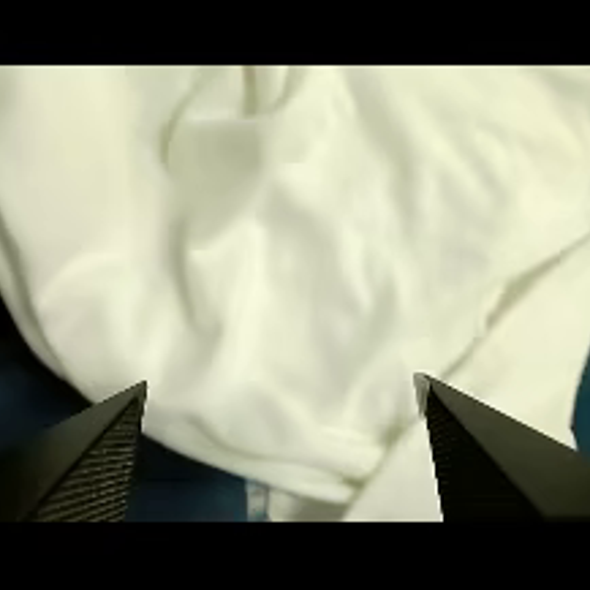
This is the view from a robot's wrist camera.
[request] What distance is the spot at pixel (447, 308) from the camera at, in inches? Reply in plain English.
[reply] The spot at pixel (447, 308) is at a depth of 11.3 inches.
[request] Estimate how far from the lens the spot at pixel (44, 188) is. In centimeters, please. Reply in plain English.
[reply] The spot at pixel (44, 188) has a depth from the camera of 22.3 centimeters.
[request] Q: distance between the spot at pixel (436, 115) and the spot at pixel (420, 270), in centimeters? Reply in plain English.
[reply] From the spot at pixel (436, 115) to the spot at pixel (420, 270) it is 6.9 centimeters.
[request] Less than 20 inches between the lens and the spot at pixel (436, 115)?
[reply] yes
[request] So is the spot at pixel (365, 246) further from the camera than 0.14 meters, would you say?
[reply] yes
